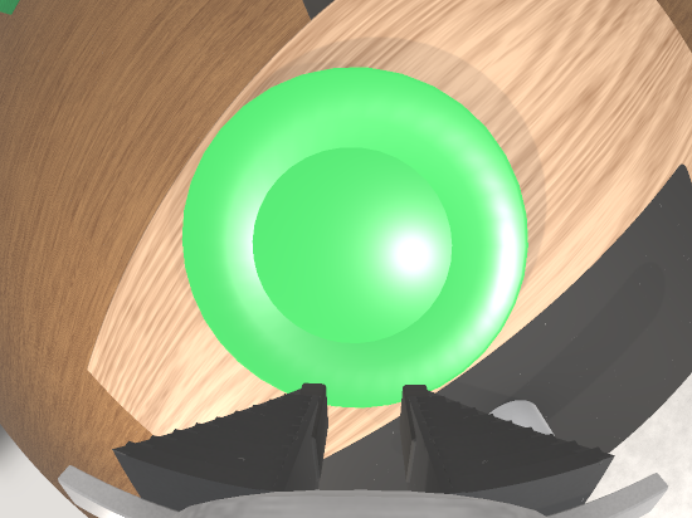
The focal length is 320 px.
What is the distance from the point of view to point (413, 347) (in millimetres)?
245

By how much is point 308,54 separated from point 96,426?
2.158 metres

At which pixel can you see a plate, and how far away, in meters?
(355, 235), 0.233 meters

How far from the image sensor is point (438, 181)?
0.216 metres

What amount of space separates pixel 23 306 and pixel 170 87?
1.577 meters

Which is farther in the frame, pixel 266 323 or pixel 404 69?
pixel 266 323

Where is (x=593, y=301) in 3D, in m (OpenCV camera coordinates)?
(0.228, 0.038, 0.229)

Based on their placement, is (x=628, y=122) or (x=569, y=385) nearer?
(x=628, y=122)

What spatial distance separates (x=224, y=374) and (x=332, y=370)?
0.368 feet

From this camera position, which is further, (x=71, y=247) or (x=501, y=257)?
(x=71, y=247)

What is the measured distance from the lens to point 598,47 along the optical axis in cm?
17.5

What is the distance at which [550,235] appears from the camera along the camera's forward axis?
22.2 cm

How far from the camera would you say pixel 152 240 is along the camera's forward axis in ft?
0.835

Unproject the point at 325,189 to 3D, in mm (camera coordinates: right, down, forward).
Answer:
(-15, -51, 227)

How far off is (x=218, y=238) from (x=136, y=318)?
0.147 m

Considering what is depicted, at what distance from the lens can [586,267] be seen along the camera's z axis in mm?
224

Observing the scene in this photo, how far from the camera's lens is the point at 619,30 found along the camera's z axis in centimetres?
16.4

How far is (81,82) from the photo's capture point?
2.783 feet
